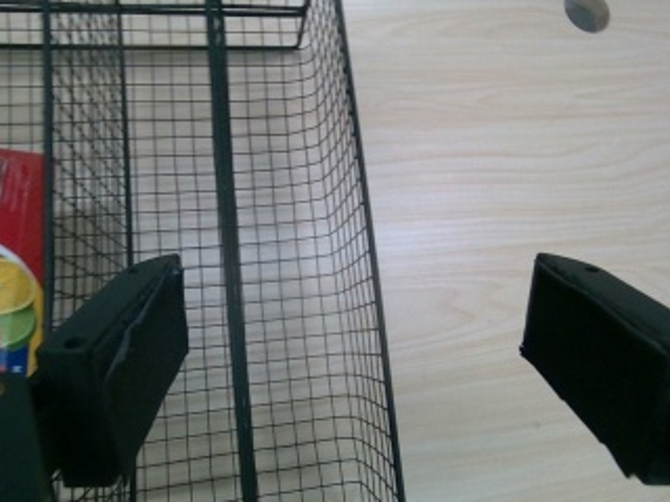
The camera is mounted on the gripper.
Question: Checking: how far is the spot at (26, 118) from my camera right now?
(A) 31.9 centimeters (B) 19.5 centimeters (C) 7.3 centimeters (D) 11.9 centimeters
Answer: A

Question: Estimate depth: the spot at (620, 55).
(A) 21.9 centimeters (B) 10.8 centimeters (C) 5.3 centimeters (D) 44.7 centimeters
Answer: D

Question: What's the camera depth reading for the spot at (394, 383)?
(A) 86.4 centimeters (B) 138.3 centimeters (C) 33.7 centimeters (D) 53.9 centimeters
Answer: C

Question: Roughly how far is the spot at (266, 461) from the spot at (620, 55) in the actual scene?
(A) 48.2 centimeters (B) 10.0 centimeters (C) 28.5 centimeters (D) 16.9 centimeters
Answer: A

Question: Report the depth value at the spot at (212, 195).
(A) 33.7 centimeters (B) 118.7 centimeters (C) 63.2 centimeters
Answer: A

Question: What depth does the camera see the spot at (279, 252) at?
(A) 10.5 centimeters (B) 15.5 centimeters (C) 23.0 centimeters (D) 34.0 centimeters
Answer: D

